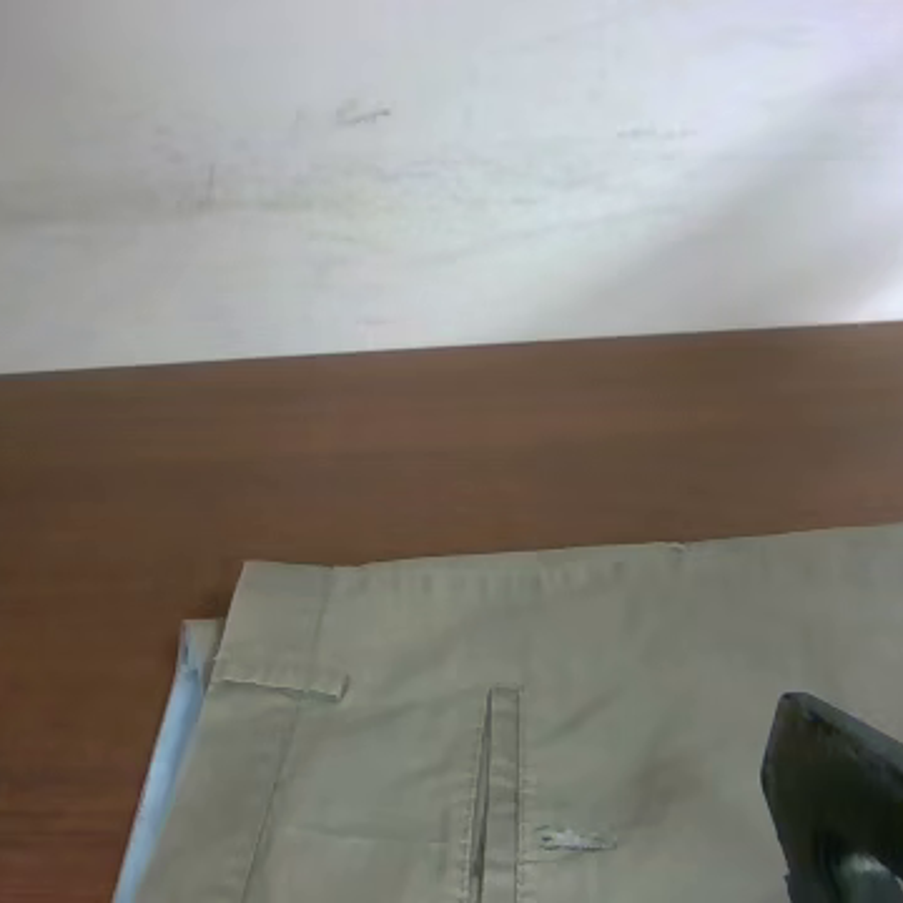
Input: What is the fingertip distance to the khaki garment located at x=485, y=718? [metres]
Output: 0.233 metres.
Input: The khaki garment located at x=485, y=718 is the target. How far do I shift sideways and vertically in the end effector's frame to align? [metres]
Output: Right 0.041 metres, then down 0.158 metres.
